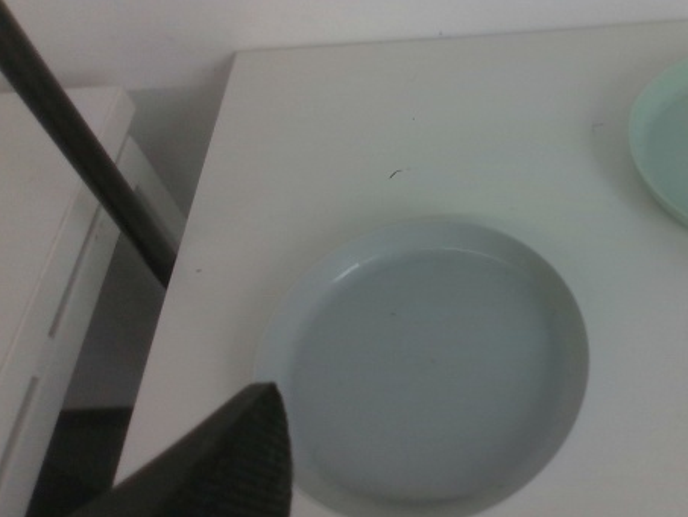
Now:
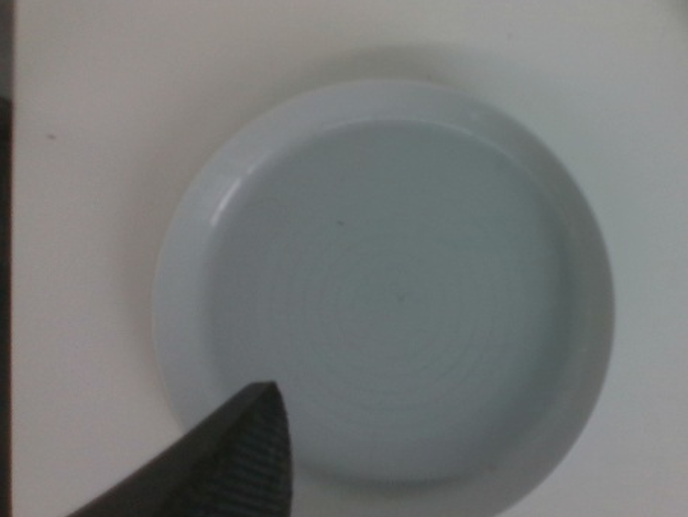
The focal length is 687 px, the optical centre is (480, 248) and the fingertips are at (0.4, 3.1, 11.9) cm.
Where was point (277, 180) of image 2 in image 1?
[350, 290]
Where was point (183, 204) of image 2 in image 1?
[285, 299]
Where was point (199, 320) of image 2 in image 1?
[285, 376]
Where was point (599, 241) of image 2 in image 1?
[575, 313]
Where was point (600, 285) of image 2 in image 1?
[577, 344]
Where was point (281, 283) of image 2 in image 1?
[347, 355]
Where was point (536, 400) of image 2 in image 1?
[533, 431]
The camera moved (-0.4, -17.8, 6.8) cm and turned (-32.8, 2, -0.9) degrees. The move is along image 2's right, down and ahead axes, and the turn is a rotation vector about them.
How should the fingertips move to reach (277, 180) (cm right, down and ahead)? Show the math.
In image 1: (350, 290)
Lens distortion: small
With the camera's turn undone = (350, 290) rotated by (32.8, -2, 0.9) degrees = (306, -142)
Shift in y = -142 − 180 = -322 px
Pixels from centre = -142 − 248 = -390 px
Depth = (focal length × move down − pixels from centre × move ahead) ÷ shift = (687 × (-17.8) − (-390) × 6.8) ÷ (-322) = (-12228.6 − (-2652)) ÷ (-322) = -9576.6 ÷ (-322) = 29.7 cm
Right of the camera = (x − centre x) × depth ÷ focal length = (277 − 480) × 29.7 ÷ 687 = -8.8 cm
Down from the camera = (y − centre y) × depth ÷ focal length = (180 − 248) × 29.7 ÷ 687 = -2.9 cm
Offset = (right, down, depth) − fingertips = (-8.8, -2.9, 29.7) − (0.4, 3.1, 11.9) = (-9.2, -6.0, 17.8) cm
If I closed now, would that point be between the fingertips? no
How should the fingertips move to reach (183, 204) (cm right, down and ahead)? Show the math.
In image 1: (285, 299)
Lens distortion: small
With the camera's turn undone = (285, 299) rotated by (32.8, -2, 0.9) degrees = (232, -132)
Shift in y = -132 − 204 = -336 px
Pixels from centre = -132 − 248 = -380 px
Depth = (focal length × move down − pixels from centre × move ahead) ÷ shift = (687 × (-17.8) − (-380) × 6.8) ÷ (-336) = (-12228.6 − (-2584)) ÷ (-336) = -9644.6 ÷ (-336) = 28.7 cm
Right of the camera = (x − centre x) × depth ÷ focal length = (183 − 480) × 28.7 ÷ 687 = -12.4 cm
Down from the camera = (y − centre y) × depth ÷ focal length = (204 − 248) × 28.7 ÷ 687 = -1.8 cm
Offset = (right, down, depth) − fingertips = (-12.4, -1.8, 28.7) − (0.4, 3.1, 11.9) = (-12.8, -4.9, 16.8) cm
If I closed now, would that point be between the fingertips? no
